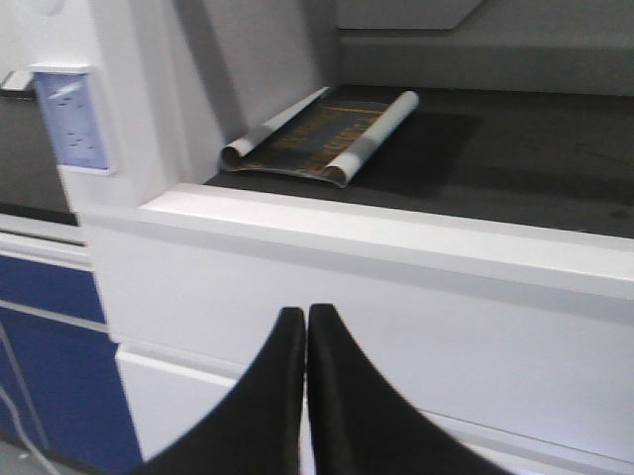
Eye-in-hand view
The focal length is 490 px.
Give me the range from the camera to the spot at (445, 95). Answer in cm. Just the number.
110.8
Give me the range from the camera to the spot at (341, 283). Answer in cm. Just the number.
51.2
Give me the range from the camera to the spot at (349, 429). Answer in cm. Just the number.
6.8
